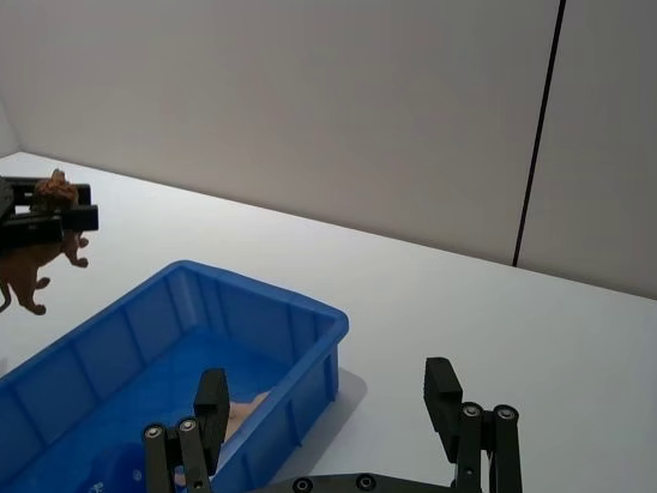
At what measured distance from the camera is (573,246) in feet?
1.550

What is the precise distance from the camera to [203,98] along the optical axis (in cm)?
62.2

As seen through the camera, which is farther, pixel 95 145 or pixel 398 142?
pixel 95 145

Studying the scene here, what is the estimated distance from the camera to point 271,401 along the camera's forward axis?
28.1 cm

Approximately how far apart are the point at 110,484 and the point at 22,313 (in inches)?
11.58

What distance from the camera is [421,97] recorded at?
1.575ft

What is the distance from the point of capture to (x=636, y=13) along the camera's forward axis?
0.364 metres

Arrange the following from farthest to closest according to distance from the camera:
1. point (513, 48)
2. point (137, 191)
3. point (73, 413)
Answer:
point (137, 191), point (513, 48), point (73, 413)

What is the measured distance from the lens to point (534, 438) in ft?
1.092

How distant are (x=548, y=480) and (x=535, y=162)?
11.06 inches

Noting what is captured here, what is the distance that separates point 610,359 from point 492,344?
0.303 feet

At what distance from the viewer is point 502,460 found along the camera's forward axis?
135 mm

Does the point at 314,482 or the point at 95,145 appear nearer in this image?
the point at 314,482

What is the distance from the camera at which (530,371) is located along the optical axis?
38.5cm

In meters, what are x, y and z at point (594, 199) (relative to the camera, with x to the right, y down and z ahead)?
(0.244, -0.043, 0.442)

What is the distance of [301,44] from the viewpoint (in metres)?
0.519

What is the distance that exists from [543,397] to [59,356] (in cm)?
36.1

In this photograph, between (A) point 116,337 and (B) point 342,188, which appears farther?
(B) point 342,188

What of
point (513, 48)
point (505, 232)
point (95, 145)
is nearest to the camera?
point (513, 48)

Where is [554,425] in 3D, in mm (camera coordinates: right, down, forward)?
(163, 129, 342)

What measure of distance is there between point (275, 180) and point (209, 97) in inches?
5.40

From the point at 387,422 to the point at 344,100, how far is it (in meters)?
0.342

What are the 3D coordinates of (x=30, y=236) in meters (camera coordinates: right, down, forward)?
(-0.210, -0.007, 0.324)
